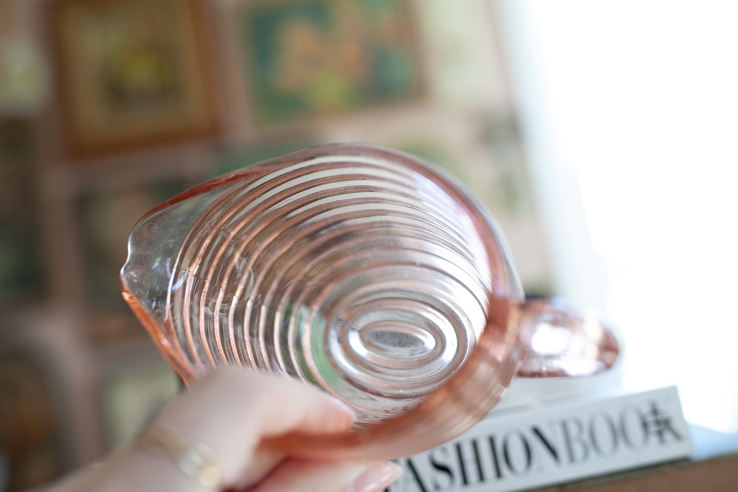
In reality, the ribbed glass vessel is 10 centimeters wide.
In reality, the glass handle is 2 centimeters wide.
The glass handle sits 22 centimeters from the camera.
